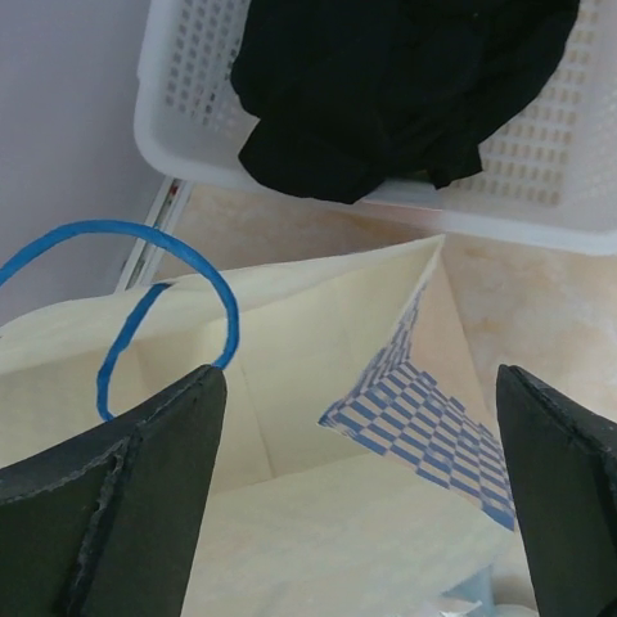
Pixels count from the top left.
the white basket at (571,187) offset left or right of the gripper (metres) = 0.163 to the right
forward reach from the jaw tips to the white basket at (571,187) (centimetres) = 26.4
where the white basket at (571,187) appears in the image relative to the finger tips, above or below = above
